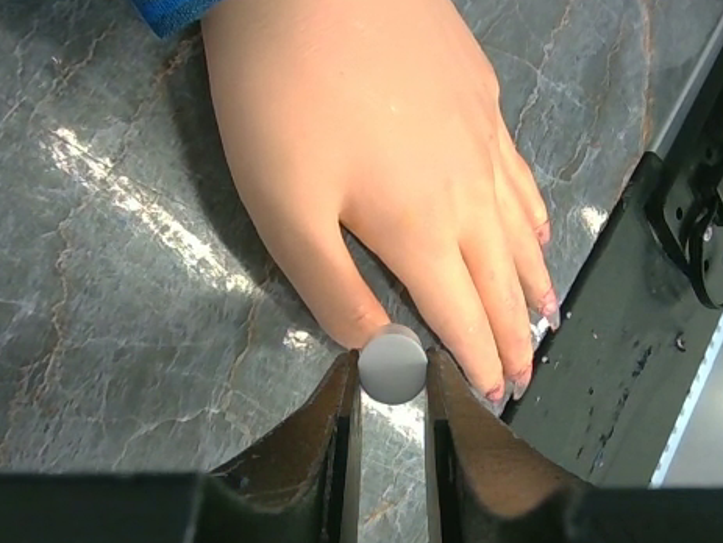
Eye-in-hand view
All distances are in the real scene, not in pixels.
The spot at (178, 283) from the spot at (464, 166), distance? about 8 cm
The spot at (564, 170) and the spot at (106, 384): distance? about 19 cm
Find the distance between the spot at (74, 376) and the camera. about 15 cm
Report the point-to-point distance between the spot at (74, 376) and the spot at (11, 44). about 7 cm
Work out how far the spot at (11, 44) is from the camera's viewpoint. about 14 cm
